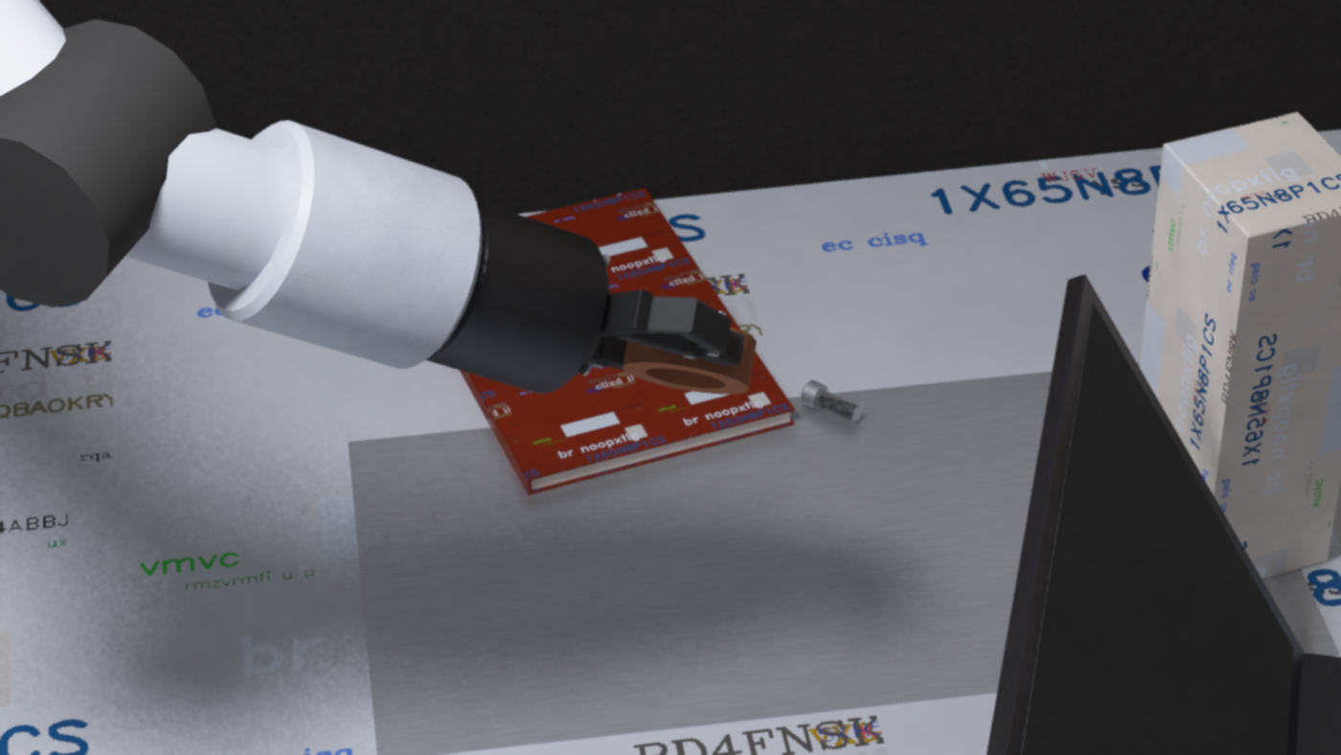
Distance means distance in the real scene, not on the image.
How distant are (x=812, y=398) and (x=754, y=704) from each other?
19.7cm

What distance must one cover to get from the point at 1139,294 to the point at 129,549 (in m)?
0.513

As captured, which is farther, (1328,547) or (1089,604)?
(1328,547)

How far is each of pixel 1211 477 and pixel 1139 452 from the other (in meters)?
0.120

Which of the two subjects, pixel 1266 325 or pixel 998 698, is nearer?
pixel 998 698

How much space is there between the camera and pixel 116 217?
39.50 inches

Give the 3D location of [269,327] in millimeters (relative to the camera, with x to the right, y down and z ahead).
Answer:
(-143, -18, 1075)

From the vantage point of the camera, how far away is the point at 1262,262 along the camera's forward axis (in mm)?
1220

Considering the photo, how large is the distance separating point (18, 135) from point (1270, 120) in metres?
0.546

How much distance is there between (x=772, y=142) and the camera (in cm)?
185.3

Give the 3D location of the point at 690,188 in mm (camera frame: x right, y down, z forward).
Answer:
(12, -117, 1864)

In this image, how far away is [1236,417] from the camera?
1270 mm

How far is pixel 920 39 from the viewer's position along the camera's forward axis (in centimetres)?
182.3

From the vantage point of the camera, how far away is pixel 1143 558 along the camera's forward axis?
1152 mm

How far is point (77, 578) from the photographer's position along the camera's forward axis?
135.2 cm

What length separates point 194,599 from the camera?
1.340m

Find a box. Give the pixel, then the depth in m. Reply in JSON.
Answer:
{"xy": [1253, 329], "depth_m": 1.242}
